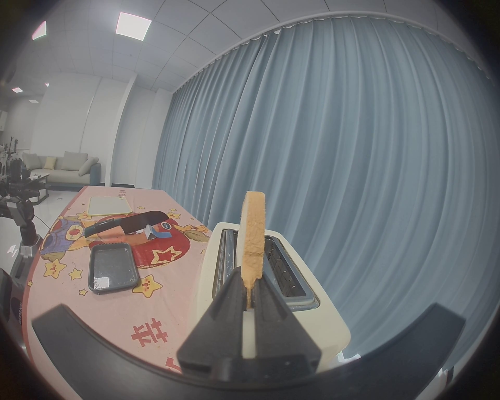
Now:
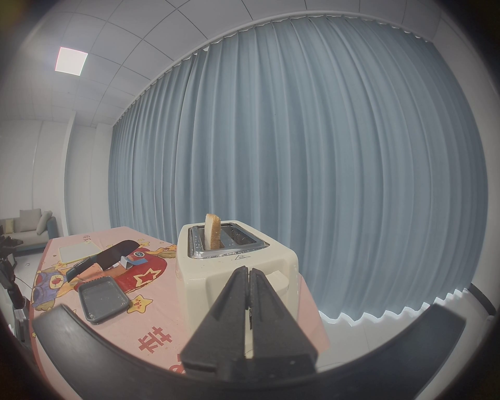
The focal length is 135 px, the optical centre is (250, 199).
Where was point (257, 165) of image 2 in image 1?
[311, 167]
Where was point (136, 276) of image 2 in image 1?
[154, 251]
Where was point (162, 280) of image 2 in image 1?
[179, 266]
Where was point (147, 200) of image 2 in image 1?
[191, 170]
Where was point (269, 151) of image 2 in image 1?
[329, 155]
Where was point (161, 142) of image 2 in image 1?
[217, 118]
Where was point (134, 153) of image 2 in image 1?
[188, 123]
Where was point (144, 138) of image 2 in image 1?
[201, 110]
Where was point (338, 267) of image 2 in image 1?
[356, 302]
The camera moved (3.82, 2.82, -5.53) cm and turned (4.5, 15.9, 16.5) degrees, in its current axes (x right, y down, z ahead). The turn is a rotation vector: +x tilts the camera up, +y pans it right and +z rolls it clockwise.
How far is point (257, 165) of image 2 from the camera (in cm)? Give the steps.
Same point in image 1: (311, 167)
Lens distortion: small
Without the rotation = (311, 167) rotated by (-4.5, -15.9, -16.5) degrees = (261, 170)
Parallax in y = 170 - 165 = 5 px, too small to triangulate
Depth ≈ 88.0 cm
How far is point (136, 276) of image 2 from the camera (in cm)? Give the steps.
Same point in image 1: (154, 251)
Lens distortion: too large to triangulate
Depth ≈ 27.4 cm
